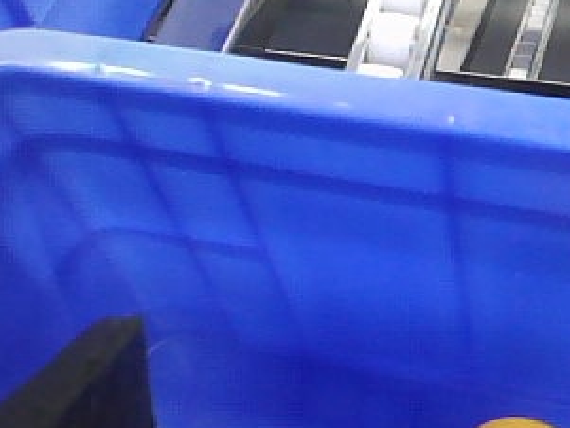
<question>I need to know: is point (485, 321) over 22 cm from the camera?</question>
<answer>yes</answer>
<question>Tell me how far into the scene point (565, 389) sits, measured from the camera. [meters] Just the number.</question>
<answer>0.32</answer>
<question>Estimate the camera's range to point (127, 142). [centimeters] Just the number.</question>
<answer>27</answer>
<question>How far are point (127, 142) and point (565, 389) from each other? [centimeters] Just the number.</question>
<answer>17</answer>
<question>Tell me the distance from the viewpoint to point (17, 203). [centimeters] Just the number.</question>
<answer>29</answer>
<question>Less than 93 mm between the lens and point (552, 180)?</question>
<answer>no</answer>
